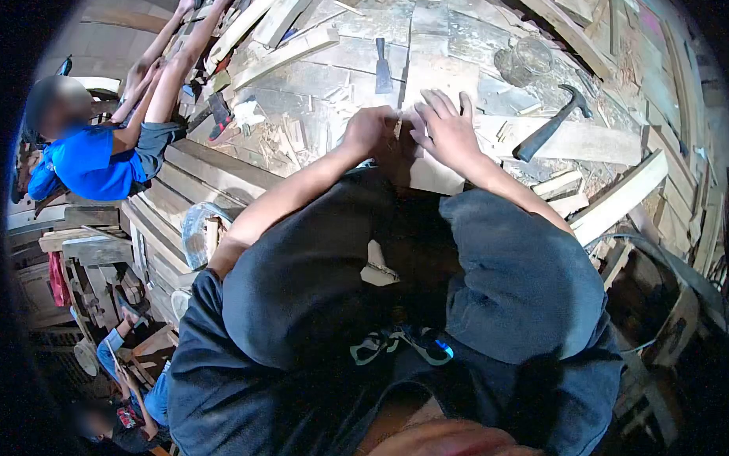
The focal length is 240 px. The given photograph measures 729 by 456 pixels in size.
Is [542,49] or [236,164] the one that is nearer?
[542,49]

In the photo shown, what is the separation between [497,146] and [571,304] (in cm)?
50.6

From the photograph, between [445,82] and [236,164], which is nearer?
[445,82]

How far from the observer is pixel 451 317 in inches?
9.72

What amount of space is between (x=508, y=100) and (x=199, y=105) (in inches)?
43.78

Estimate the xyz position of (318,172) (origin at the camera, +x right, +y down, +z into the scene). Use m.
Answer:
(-0.068, -0.082, 0.344)

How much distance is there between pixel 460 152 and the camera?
348 millimetres

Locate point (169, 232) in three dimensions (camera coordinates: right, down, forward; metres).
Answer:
(-0.839, 0.025, 0.784)

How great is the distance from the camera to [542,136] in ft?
1.473

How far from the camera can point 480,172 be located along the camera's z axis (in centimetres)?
33.8

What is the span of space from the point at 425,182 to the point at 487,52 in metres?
0.442

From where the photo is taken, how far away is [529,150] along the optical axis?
458mm

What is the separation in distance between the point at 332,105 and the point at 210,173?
42.7 centimetres

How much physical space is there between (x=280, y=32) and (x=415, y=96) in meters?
0.568

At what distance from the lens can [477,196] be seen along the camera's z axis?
338mm

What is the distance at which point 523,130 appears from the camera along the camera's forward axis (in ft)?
1.586

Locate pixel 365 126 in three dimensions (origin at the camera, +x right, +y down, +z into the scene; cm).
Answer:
(0.1, -16.5, 36.6)

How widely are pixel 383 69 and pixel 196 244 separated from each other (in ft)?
2.257

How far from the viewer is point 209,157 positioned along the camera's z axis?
0.665 meters

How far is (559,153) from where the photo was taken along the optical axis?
0.479 m
